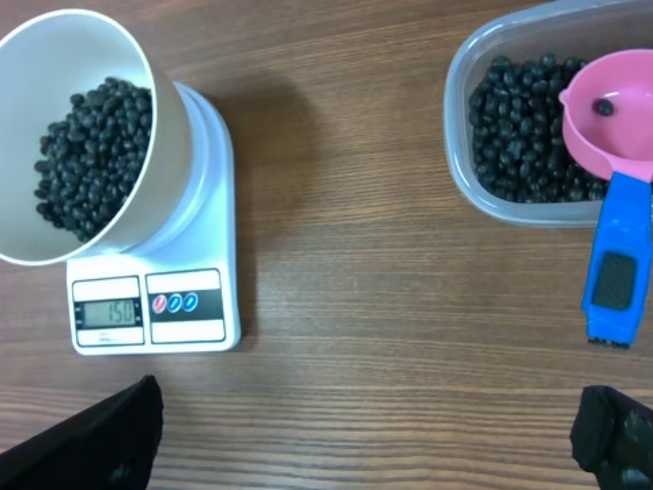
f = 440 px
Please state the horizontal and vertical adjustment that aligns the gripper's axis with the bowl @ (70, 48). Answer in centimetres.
left: 21.7 / up: 6.9
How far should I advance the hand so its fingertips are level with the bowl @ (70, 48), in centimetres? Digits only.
26.5
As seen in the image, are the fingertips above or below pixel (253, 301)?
Below.
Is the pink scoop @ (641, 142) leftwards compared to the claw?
No.
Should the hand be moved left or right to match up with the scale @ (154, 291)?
left
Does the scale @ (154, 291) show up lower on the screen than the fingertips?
No.
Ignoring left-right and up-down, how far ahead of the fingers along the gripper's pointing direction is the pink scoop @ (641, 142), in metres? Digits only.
0.182
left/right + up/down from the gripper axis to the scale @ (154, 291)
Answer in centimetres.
left: 17.4 / down: 10.5
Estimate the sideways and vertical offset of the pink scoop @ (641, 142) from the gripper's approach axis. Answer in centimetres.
right: 15.1 / up: 2.0
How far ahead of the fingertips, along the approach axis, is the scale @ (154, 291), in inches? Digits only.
8.8
